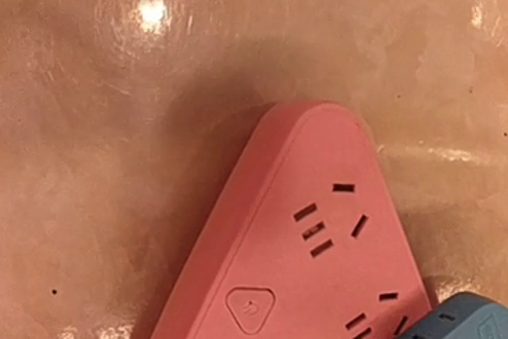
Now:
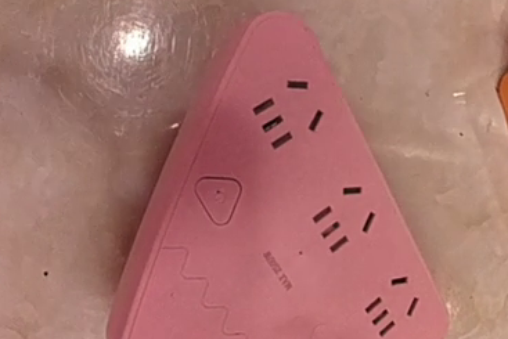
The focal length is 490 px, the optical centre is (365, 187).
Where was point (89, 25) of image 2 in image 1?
[92, 19]
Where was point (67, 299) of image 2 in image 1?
[78, 318]
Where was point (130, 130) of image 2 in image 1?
[142, 136]
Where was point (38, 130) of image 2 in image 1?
[39, 138]
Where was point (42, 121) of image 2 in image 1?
[43, 127]
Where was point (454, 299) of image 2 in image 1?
hidden
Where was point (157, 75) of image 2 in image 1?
[170, 73]
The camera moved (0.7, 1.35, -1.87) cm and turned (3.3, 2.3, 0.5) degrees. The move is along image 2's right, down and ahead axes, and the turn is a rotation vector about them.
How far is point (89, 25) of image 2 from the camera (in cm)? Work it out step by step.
Match in image 1: (92, 19)
Lens distortion: too large to triangulate
Depth by eye: about 15.5 cm
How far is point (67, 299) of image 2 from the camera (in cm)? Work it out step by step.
Match in image 1: (78, 318)
Lens distortion: too large to triangulate
Depth by eye: about 16.6 cm
